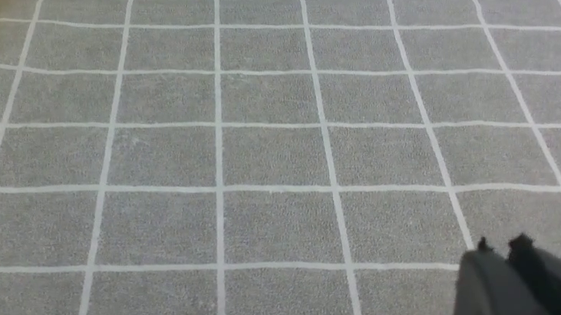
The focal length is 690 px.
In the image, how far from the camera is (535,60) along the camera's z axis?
1.192ft

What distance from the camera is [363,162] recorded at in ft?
0.988

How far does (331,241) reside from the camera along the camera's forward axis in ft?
0.882

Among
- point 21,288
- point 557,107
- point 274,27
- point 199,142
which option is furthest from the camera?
point 274,27

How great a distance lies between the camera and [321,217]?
27.8cm

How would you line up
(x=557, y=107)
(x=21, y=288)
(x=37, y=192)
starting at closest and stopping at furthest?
(x=21, y=288) → (x=37, y=192) → (x=557, y=107)

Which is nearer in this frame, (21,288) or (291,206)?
(21,288)

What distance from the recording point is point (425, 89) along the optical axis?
34.0cm

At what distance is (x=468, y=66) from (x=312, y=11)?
3.46 inches

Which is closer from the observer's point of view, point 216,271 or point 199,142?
point 216,271

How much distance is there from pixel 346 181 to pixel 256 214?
0.042 m

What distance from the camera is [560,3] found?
404 mm

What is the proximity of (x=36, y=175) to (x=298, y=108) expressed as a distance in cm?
12.1

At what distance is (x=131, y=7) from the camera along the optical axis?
1.231 ft

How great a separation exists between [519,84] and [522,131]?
0.034m

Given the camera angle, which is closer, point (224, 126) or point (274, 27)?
point (224, 126)

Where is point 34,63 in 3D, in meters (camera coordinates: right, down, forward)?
(-0.120, -0.046, 0.333)

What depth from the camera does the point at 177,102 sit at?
1.055 ft

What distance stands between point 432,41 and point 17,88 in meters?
0.211

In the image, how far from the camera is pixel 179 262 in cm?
25.7

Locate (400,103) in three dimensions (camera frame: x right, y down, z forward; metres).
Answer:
(0.056, -0.025, 0.331)

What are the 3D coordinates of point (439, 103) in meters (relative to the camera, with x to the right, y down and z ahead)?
(0.074, -0.026, 0.333)

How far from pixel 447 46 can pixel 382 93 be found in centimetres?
5.6
